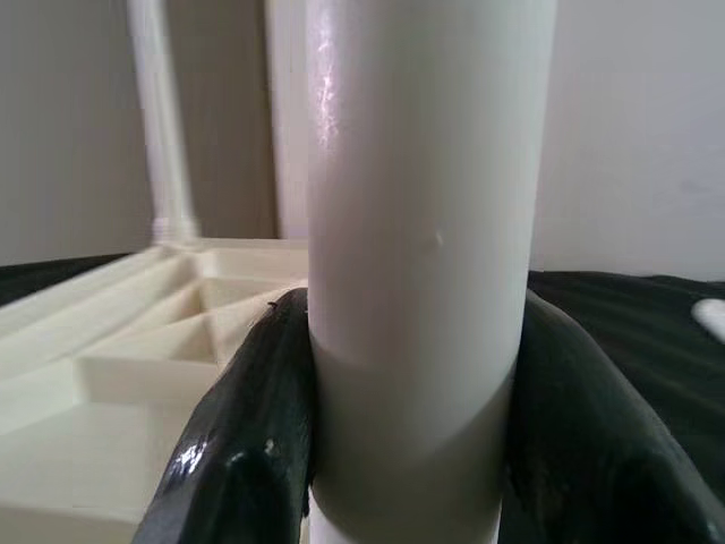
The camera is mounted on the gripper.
Checking: how far is the surface at (x=349, y=382) from my camera right now?
2.6 in

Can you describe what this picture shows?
A smooth white cylindrical object stands between two shiny black gripper fingers, with a cream-coloured divided tray on the left, black fabric on the right and pale walls behind.

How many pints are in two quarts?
Four pints

Could you work out the distance between the surface at (x=461, y=428) and the spot at (x=419, y=251)?
1.0 in

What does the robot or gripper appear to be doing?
Gripping a white cylinder

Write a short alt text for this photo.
Dark gripper fingers close around a smooth white cylinder beside a pale compartmented tray.

Is the spot at (x=419, y=251) more than 3.9 in from where the picture was taken?
Nope

